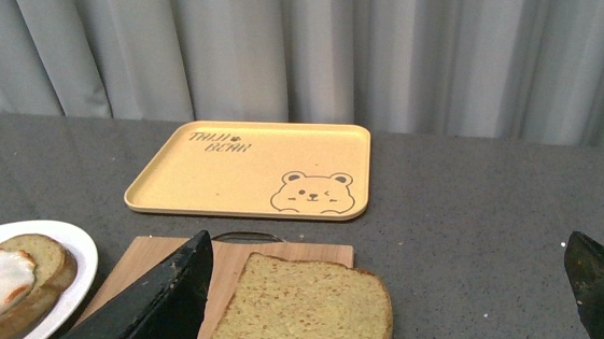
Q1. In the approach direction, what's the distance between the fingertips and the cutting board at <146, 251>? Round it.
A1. ~26 cm

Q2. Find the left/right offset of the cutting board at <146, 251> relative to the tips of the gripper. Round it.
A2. left by 22 cm

